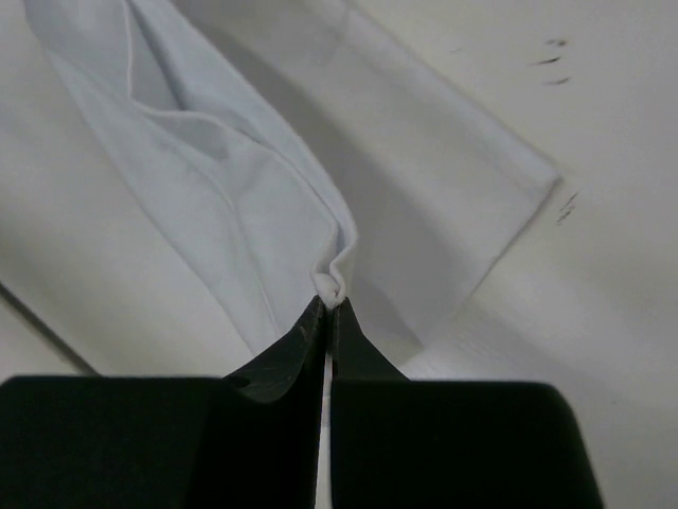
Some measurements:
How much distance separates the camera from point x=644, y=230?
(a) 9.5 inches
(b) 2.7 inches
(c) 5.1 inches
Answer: (a)
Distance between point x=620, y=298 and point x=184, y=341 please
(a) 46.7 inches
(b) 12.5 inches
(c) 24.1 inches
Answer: (b)
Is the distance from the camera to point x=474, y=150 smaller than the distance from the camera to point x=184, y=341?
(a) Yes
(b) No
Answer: (a)
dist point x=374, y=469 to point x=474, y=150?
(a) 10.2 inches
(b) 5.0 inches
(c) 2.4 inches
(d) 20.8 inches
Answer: (a)
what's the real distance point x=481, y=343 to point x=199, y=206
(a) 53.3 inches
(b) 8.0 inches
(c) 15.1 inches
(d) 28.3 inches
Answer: (b)
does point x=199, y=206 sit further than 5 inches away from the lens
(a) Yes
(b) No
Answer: (a)
